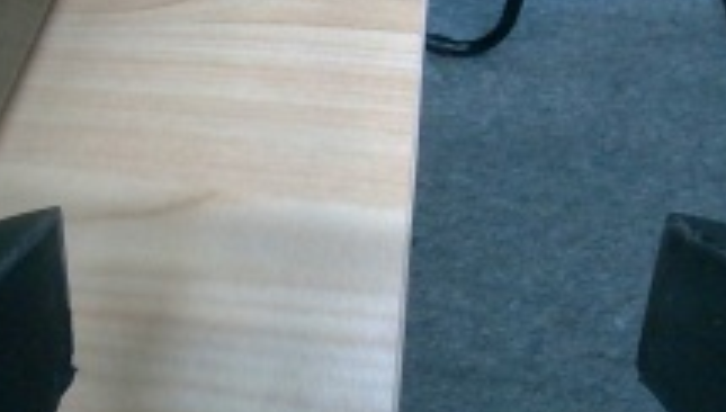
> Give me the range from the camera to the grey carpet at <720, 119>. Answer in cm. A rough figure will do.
103
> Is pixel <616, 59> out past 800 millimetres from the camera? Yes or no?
Yes
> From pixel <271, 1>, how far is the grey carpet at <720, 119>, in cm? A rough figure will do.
97
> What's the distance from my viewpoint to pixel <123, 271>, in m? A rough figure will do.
0.14
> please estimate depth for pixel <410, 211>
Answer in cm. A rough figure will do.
16
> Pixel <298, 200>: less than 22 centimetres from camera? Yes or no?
Yes
